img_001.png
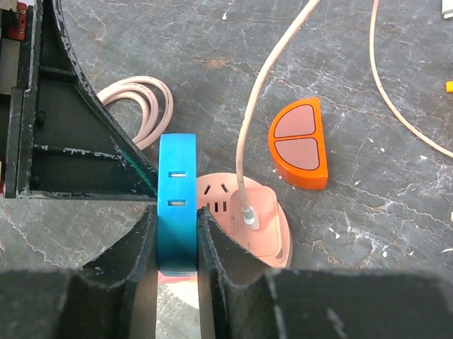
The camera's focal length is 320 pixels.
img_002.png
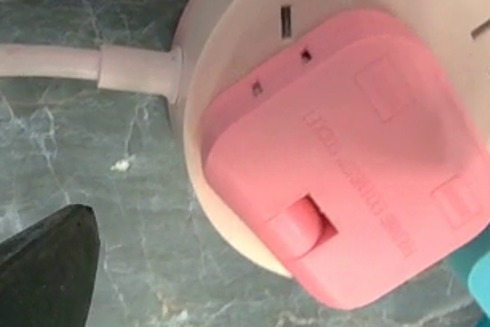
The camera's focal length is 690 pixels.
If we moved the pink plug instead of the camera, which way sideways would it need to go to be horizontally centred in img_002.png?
left
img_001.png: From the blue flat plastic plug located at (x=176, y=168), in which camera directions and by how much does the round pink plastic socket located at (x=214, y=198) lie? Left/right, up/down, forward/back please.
2.6 cm to the right / 1.9 cm down / 9.3 cm forward
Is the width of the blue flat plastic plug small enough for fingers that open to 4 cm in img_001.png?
yep
